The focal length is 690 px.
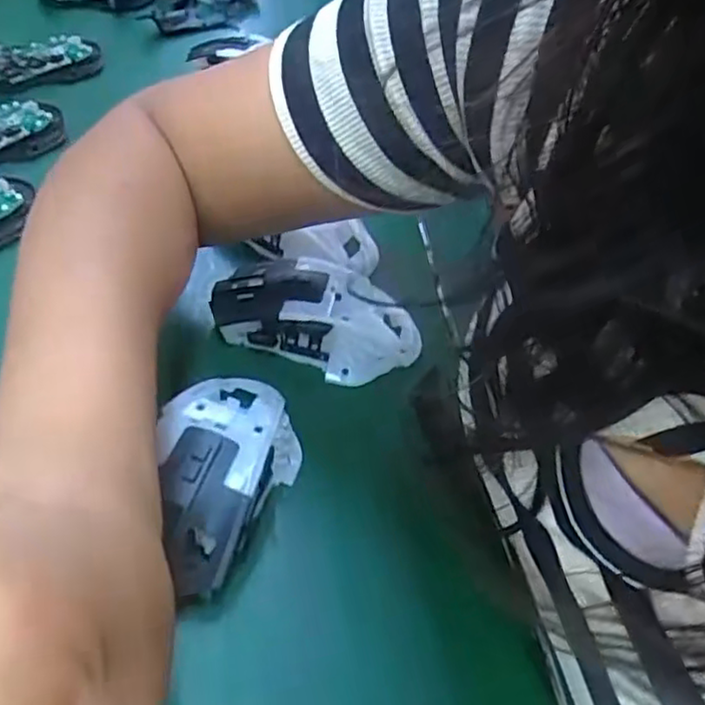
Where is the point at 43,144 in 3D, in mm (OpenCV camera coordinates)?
(-223, -150, 486)

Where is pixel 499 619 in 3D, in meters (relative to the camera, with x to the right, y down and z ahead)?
(0.067, 0.121, 0.326)

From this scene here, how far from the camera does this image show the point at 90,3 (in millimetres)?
655

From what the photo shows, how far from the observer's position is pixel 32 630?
11.1 centimetres

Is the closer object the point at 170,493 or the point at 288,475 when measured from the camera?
the point at 170,493

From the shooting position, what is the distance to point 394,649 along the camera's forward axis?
0.323 m

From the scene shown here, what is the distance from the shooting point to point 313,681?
314 mm

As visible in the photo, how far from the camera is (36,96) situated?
0.525 metres

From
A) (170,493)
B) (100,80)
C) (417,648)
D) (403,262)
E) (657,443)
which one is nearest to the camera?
(657,443)

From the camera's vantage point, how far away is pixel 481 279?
44.6cm

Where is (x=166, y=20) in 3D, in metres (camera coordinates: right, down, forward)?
(-0.178, -0.317, 0.642)

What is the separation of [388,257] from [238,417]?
16.8 cm

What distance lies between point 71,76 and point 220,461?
1.391ft

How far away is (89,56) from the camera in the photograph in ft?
1.907

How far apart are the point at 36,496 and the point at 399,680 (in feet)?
0.690

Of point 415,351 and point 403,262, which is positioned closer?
point 415,351

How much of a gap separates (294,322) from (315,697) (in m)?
0.174

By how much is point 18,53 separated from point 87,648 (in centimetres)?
56.4

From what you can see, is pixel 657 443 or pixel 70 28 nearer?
pixel 657 443

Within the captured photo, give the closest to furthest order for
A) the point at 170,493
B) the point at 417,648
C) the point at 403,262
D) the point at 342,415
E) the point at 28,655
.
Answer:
the point at 28,655
the point at 170,493
the point at 417,648
the point at 342,415
the point at 403,262

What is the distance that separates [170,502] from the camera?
27.8cm

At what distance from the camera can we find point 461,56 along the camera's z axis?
0.764 ft

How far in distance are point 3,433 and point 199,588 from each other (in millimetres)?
122
